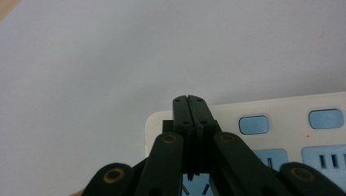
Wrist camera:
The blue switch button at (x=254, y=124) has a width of 0.5 inches.
